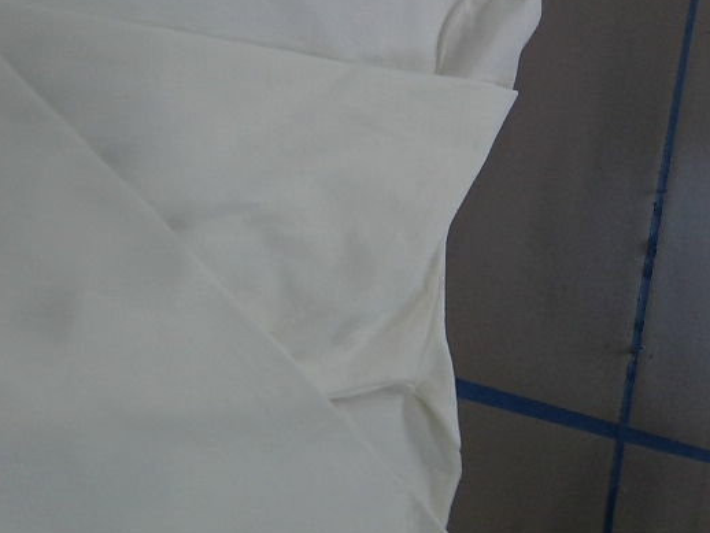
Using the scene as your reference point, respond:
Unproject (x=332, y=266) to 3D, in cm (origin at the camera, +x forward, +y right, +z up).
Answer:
(29.0, -1.0, 0.0)

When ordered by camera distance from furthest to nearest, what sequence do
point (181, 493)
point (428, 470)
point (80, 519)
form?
point (428, 470), point (181, 493), point (80, 519)

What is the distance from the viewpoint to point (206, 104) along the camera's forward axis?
0.831ft

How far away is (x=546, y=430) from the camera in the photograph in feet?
1.268

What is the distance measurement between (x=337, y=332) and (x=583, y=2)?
275 millimetres

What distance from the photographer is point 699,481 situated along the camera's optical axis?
50.1 centimetres

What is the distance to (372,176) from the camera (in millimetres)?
303

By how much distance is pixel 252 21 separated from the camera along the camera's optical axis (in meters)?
0.265

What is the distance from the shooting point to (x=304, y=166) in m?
0.282

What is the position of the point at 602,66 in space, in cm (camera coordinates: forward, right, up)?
(41.7, 16.2, 13.1)

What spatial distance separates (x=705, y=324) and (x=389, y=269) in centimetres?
32.5

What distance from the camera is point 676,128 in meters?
0.473

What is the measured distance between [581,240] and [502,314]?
0.284 feet

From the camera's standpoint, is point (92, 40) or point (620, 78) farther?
point (620, 78)

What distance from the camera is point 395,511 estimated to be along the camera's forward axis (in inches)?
12.29

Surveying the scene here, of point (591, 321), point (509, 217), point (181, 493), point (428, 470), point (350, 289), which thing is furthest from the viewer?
point (591, 321)

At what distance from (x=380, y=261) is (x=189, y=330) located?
0.100 meters

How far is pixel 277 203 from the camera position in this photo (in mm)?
274

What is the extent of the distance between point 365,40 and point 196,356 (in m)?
0.167

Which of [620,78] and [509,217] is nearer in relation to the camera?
[509,217]

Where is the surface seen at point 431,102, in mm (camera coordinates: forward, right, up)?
(315, 38, 82)

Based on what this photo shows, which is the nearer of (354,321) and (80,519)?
(80,519)

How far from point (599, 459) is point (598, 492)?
0.021m
